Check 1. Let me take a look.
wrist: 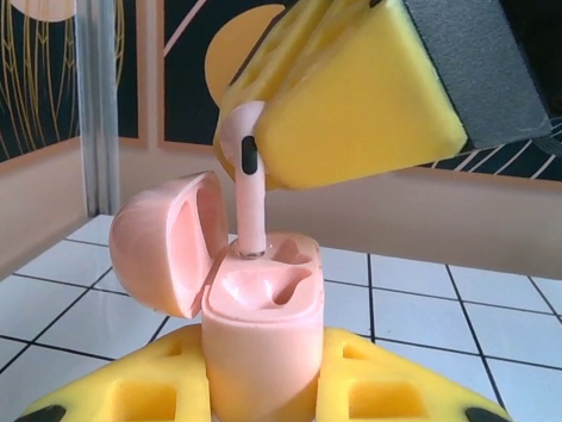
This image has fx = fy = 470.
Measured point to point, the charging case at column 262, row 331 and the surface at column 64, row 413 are 1 inch apart.
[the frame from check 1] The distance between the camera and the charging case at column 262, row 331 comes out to 3 inches.
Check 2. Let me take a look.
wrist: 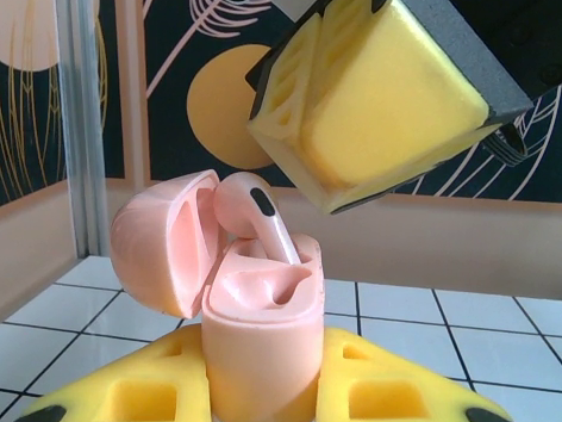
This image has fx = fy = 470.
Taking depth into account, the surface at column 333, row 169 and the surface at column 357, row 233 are 25 inches apart.
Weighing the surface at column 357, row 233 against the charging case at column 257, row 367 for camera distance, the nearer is the charging case at column 257, row 367.
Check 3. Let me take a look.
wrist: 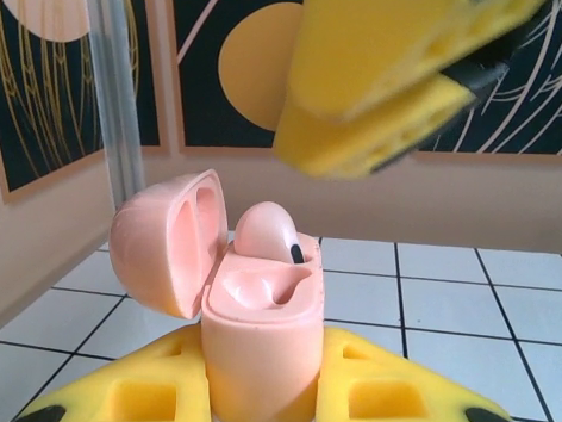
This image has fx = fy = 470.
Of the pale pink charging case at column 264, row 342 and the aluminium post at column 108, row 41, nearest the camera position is the pale pink charging case.
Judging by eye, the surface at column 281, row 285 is 3 inches from the camera.
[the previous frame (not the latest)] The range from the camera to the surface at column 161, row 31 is 26 inches.
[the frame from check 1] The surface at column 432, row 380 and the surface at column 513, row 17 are 4 inches apart.
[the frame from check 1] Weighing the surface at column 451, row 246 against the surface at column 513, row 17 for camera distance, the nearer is the surface at column 513, row 17.
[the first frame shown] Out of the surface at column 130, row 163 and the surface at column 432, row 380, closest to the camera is the surface at column 432, row 380.
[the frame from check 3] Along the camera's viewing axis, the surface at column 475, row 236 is 27 inches out.
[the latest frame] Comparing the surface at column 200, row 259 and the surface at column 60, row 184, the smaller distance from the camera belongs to the surface at column 200, row 259.
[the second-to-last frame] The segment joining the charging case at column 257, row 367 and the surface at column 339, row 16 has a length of 3 inches.
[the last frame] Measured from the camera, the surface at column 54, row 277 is 24 inches away.
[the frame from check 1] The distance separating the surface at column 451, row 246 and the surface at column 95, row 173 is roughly 22 inches.
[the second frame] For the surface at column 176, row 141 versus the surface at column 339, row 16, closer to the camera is the surface at column 339, row 16.
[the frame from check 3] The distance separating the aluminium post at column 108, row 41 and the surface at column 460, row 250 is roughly 23 inches.
